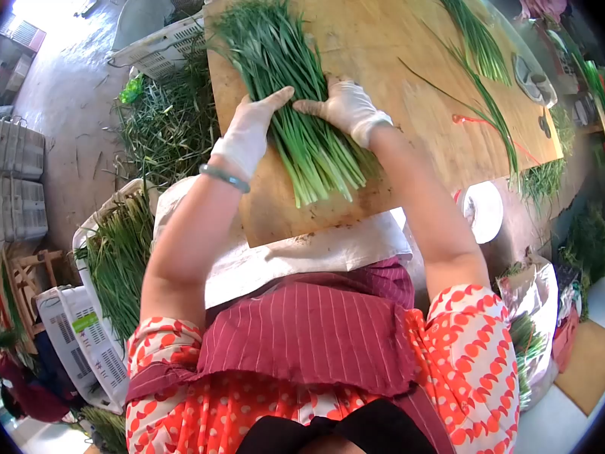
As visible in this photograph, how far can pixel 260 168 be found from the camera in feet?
1.130

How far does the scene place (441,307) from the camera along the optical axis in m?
0.195

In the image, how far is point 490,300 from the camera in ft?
0.526

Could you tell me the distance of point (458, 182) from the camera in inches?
13.24

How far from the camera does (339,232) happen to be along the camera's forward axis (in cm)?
36.7

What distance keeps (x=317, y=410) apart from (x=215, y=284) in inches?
11.28

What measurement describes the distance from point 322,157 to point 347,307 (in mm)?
194

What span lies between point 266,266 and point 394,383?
25.3 cm

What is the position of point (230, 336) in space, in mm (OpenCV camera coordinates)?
(-57, 88, 165)

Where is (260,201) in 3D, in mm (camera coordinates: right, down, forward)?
(-63, -38, 347)

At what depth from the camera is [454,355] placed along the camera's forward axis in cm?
14.1

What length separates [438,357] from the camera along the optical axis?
0.148 metres

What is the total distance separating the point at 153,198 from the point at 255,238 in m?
0.354

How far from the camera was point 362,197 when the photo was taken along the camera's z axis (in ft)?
1.125

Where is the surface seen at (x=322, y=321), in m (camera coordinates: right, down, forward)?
(0.019, 0.087, 0.202)

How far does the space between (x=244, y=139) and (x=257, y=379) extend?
24.8 centimetres

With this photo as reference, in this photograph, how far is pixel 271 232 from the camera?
1.144ft
